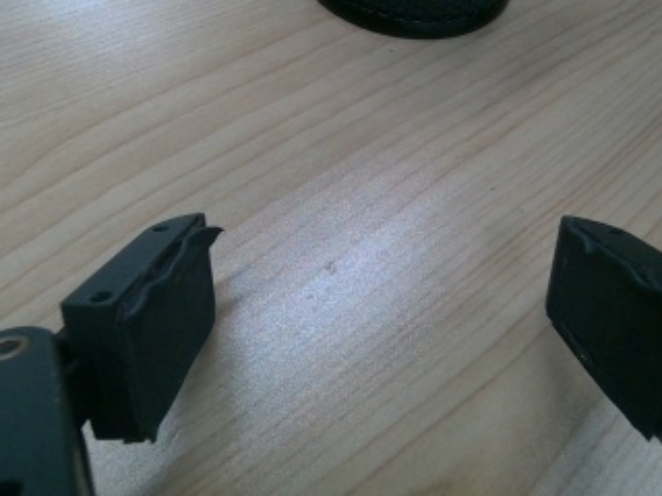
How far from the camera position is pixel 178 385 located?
8.4 cm

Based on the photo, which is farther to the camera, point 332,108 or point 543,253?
point 332,108

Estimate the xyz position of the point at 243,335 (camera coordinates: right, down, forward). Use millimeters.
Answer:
(-21, 21, 108)

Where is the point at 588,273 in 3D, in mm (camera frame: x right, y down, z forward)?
(49, 5, 83)

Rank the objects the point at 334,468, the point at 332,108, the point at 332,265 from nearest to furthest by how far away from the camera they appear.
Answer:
the point at 334,468 < the point at 332,265 < the point at 332,108

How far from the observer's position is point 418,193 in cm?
12.9

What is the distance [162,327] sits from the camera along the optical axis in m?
0.077

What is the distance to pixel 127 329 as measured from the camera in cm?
6.8

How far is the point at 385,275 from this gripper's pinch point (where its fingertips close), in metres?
0.008

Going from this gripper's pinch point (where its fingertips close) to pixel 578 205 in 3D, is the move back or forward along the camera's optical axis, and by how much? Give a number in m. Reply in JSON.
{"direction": "forward", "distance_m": 0.018}

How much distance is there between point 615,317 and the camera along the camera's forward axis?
7.7 centimetres

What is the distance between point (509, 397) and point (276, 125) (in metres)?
0.100

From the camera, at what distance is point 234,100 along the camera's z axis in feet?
0.466

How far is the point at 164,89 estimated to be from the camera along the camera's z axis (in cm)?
14.3

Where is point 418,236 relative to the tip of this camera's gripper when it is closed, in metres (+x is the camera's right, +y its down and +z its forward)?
(0.009, -0.005, 0.011)

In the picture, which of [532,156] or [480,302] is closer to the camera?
[480,302]

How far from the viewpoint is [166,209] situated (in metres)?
0.123

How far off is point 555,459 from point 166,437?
86 millimetres

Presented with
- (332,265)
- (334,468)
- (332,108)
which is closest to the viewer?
(334,468)

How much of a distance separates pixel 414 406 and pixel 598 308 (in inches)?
1.76

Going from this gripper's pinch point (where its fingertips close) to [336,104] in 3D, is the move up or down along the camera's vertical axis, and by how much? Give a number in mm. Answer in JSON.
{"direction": "up", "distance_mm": 48}

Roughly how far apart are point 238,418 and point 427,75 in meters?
0.121

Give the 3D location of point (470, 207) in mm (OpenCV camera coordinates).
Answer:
(40, -12, 127)

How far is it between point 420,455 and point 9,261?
10.9 cm

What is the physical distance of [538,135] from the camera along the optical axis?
0.141 metres

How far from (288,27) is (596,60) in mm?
112

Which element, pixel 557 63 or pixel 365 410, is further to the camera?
pixel 557 63
